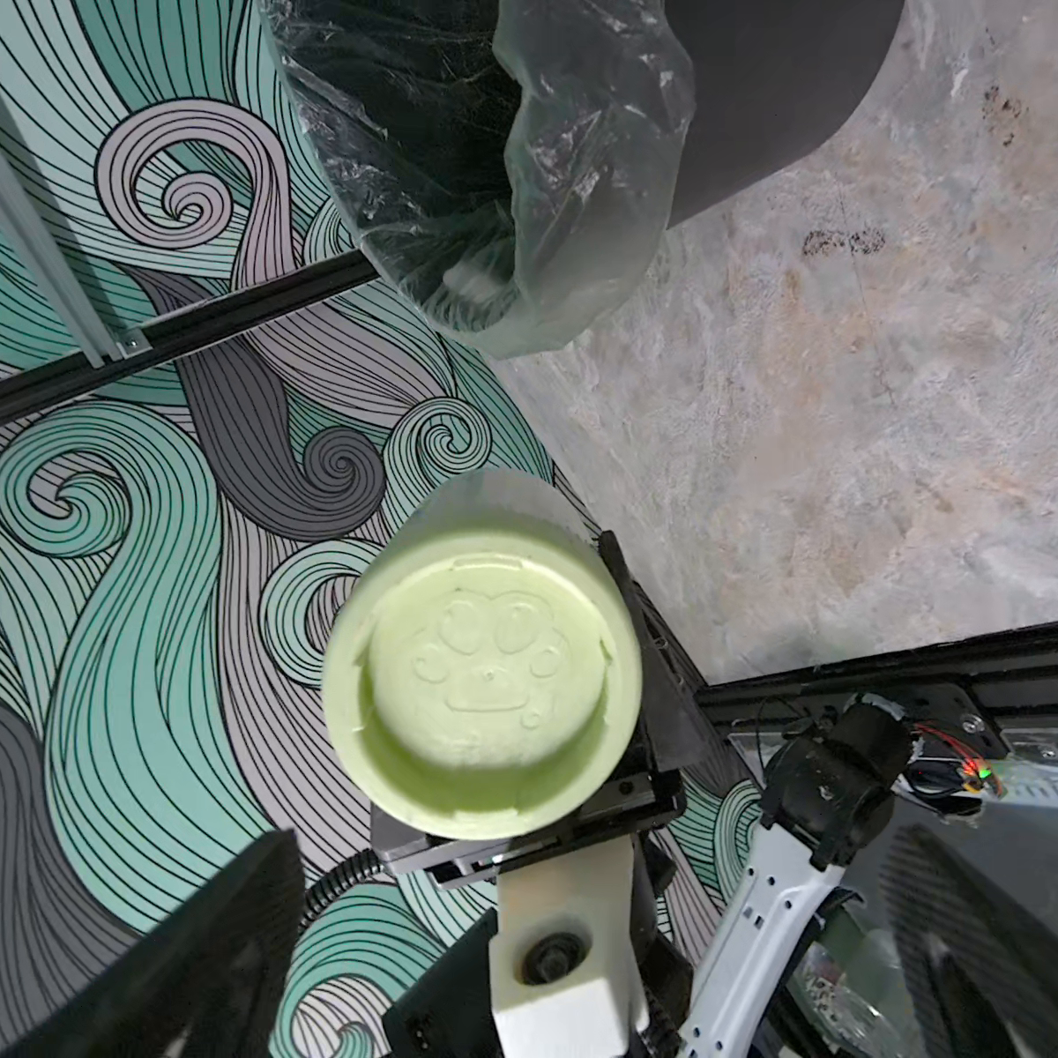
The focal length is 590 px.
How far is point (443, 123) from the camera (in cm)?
33.1
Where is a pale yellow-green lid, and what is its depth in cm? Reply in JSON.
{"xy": [480, 685], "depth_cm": 15.2}
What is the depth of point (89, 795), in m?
0.602
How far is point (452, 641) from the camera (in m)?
0.149
